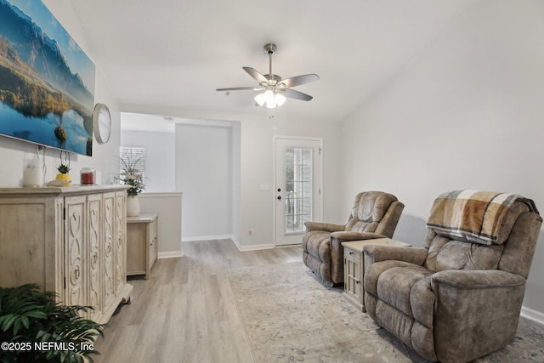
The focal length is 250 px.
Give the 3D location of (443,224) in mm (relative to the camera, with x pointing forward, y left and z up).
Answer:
(2242, -1566, -389)

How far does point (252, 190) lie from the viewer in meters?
4.53

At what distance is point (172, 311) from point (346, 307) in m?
1.70

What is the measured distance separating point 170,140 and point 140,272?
3746 mm

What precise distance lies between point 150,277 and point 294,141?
3.27m

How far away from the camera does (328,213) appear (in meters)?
5.00

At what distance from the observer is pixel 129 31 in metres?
2.63

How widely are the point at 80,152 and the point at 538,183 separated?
13.8ft

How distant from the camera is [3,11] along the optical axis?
4.42ft

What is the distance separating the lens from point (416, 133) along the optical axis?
342 cm

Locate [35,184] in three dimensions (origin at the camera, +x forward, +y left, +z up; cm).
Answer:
(160, 154, -2)

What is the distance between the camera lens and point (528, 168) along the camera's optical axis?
230 centimetres

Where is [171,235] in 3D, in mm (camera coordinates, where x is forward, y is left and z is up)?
(4059, 1667, -886)

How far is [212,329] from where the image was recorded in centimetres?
208

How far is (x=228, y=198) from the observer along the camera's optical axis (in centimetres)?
552

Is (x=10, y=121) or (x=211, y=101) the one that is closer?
(x=10, y=121)

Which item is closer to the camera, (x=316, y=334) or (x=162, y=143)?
(x=316, y=334)

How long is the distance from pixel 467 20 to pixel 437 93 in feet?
2.54

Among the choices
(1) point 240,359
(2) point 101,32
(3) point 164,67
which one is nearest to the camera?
(1) point 240,359

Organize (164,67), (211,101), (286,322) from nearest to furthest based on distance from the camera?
(286,322) → (164,67) → (211,101)

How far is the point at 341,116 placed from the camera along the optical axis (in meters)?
4.91

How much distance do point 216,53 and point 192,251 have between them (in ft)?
10.7

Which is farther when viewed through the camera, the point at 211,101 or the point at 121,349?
the point at 211,101
